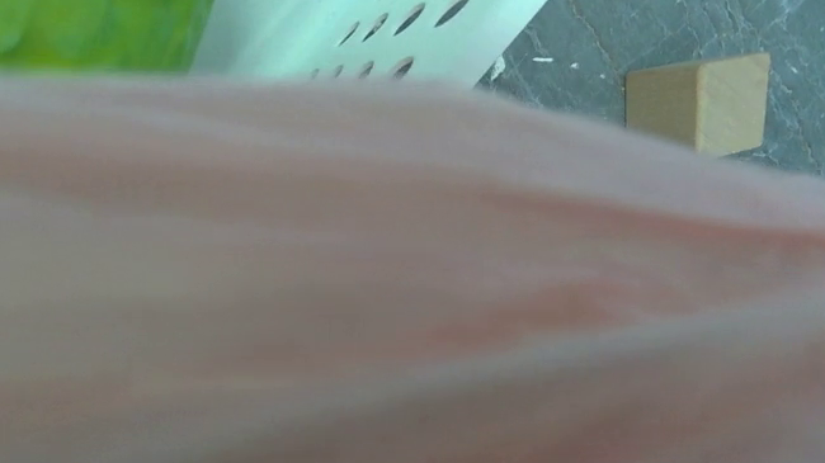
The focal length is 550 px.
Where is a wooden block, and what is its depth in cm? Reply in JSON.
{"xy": [697, 100], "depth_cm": 16.8}
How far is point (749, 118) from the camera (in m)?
0.18
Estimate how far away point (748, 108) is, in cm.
17.5
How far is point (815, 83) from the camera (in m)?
0.23
